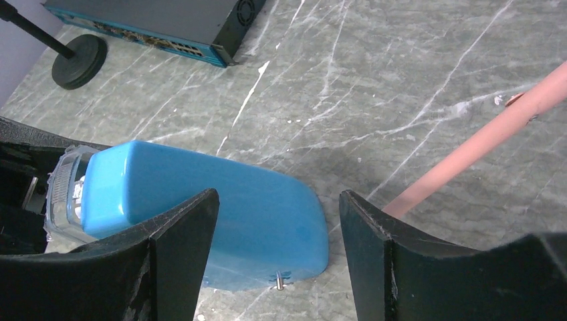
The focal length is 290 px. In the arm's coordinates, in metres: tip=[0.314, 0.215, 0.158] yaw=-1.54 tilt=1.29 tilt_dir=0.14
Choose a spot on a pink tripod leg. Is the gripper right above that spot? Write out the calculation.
Pink tripod leg: at (481, 140)
Spot straight below the gripper: (334, 236)
Offset right in the image ≈ 0.109 m
Offset up in the image ≈ 0.035 m
Image right, in the arm's axes = (cos(yaw), sin(yaw)) = (cos(-1.54), sin(-1.54)) = (0.031, -1.000)
Image up, in the arm's axes = (-sin(yaw), cos(yaw)) = (1.000, 0.031)
Move = offset right × image right + offset up × image up = 0.109 × (0.031, -1.000) + 0.035 × (1.000, 0.031) = (0.038, -0.108) m
Goal = tip + move = (0.314, 0.215) + (0.038, -0.108) = (0.352, 0.107) m
Distance to move = √(0.038² + (-0.108)²) = 0.114 m
Lined up (within 0.02 m)? 0.114 ≥ 0.02, so no
